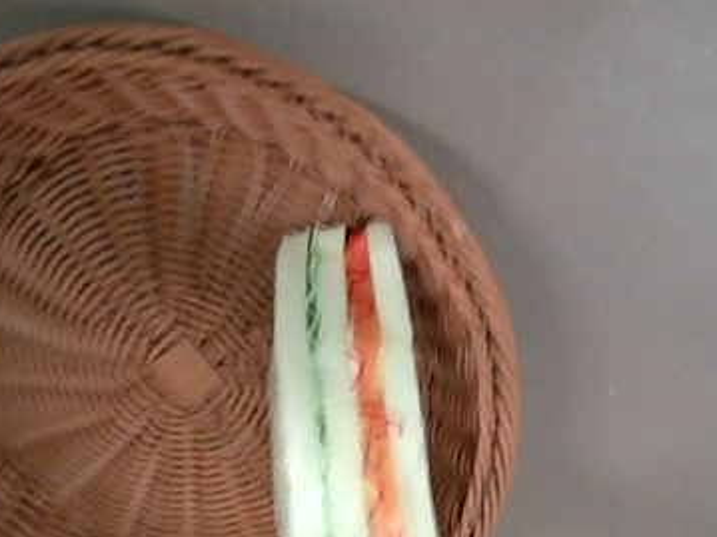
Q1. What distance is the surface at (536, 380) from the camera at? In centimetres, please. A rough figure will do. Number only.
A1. 34

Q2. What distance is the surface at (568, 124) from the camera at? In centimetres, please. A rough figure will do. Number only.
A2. 31

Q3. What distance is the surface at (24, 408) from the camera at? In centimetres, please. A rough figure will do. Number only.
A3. 37

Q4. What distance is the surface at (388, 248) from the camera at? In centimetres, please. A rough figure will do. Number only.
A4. 30

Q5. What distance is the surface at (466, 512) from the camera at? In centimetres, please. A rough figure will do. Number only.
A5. 30

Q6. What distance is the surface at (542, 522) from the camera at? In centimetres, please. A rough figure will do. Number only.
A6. 36

